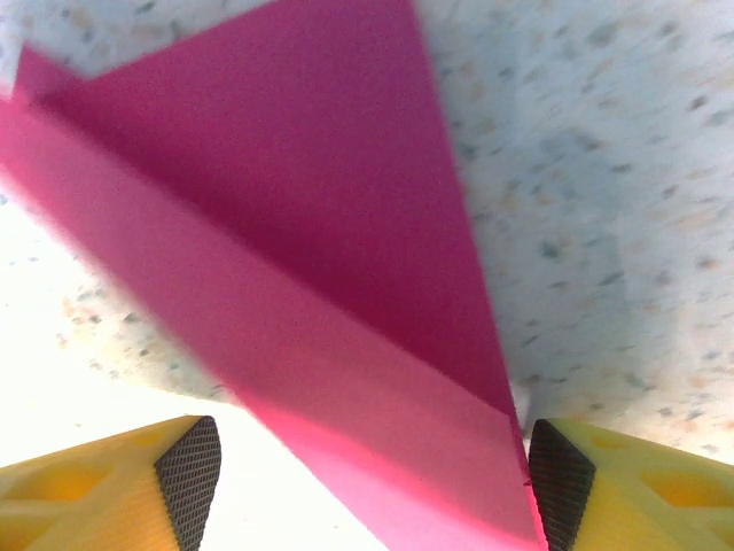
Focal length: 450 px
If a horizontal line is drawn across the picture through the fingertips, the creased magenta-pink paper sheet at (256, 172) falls above it.
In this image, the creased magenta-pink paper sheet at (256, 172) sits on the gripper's left.
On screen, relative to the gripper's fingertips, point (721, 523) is lower.
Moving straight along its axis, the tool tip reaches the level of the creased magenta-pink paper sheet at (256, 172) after 0.013 m.
